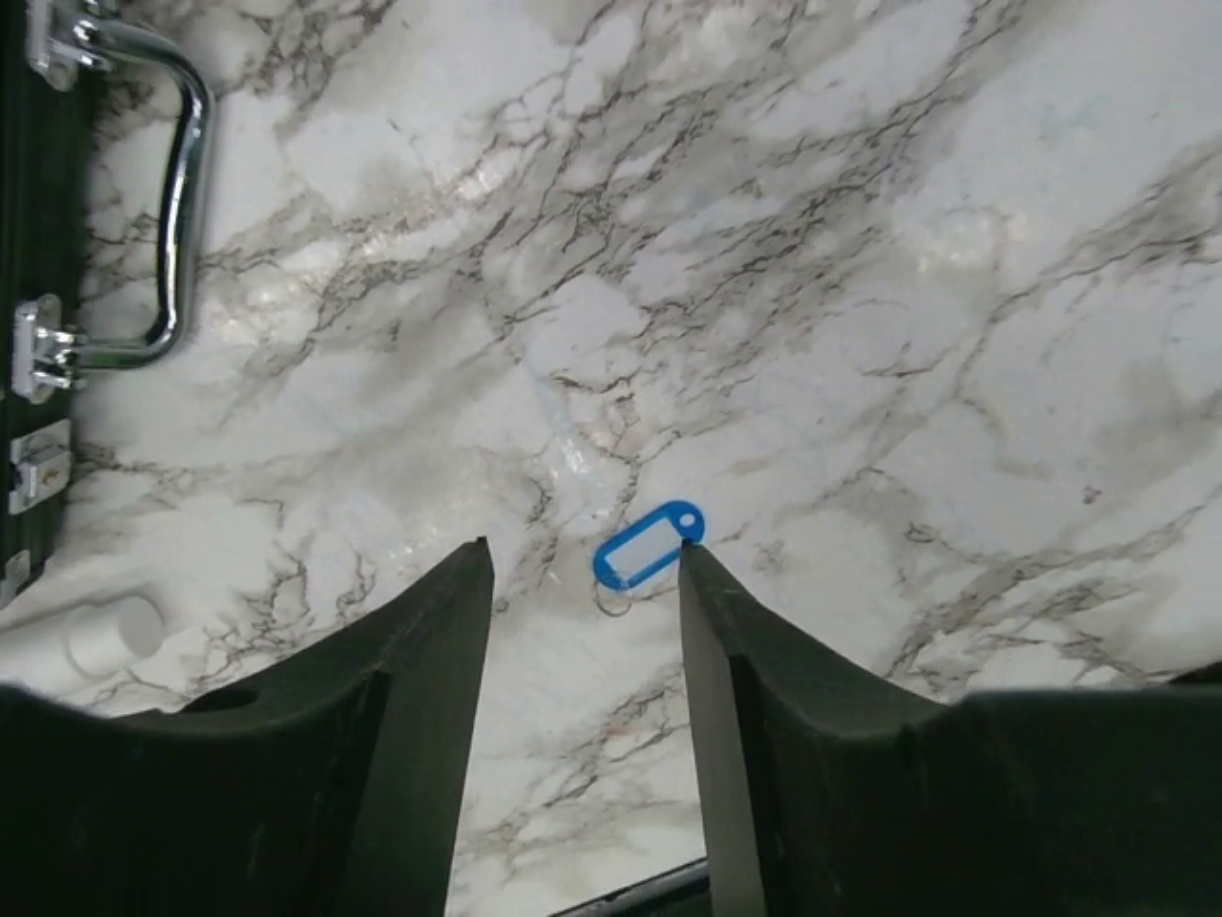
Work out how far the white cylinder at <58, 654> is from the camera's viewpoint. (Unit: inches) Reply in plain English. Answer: The white cylinder at <58, 654> has a depth from the camera of 11.0 in.
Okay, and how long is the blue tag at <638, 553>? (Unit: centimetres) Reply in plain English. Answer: Judging from the image, the blue tag at <638, 553> is about 4.9 cm long.
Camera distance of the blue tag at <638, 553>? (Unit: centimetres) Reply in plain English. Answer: From the viewpoint of this photo, the blue tag at <638, 553> is 29.9 cm away.
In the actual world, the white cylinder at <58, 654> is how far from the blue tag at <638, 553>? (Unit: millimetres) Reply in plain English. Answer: The actual distance between the white cylinder at <58, 654> and the blue tag at <638, 553> is close to 223 mm.
